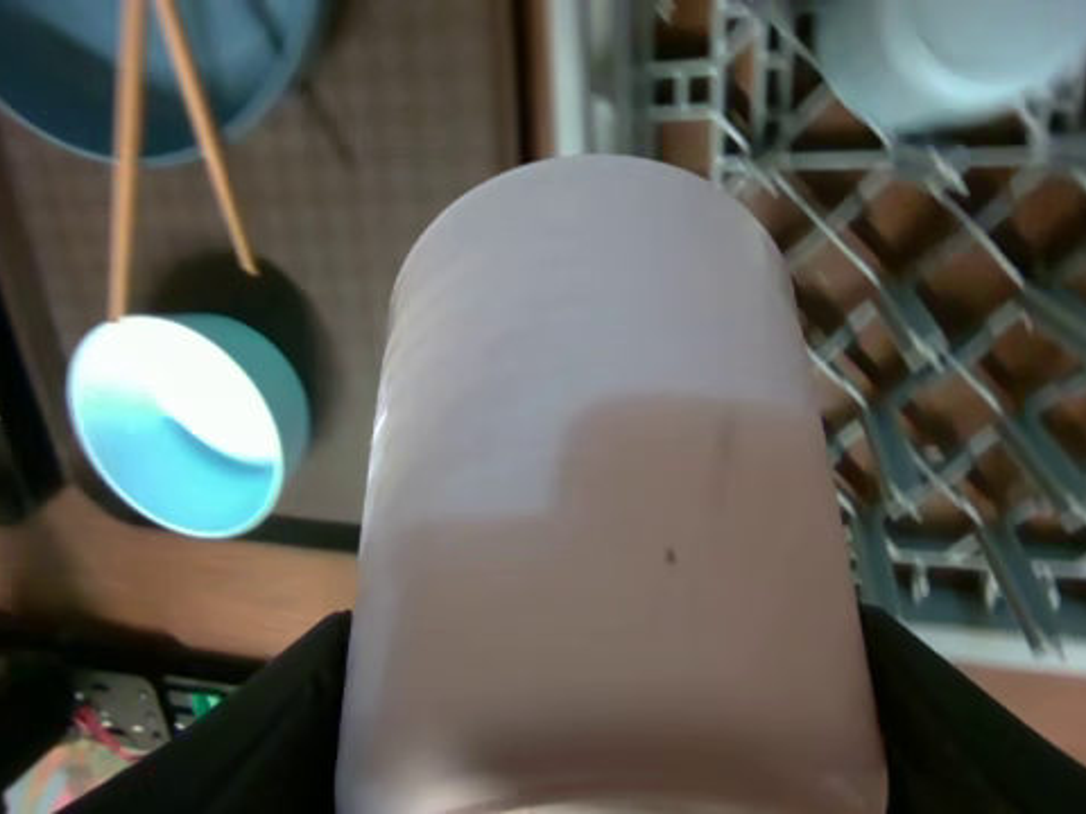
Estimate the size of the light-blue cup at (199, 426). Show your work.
Actual size ~ 12.2 cm
Edges: (75, 426), (308, 426)
Size in the image = 308 - 75 = 233 px
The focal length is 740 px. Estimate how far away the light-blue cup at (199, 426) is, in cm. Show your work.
Depth = focal length * actual size / size in the image = 740 * 12.2 / 233 = 38.7 cm
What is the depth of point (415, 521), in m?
0.080
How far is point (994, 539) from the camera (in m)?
0.308
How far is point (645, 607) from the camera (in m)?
0.068
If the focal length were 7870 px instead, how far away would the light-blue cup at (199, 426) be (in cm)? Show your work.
Depth = focal length * actual size / size in the image = 7870 * 12.2 / 233 = 412.1 cm
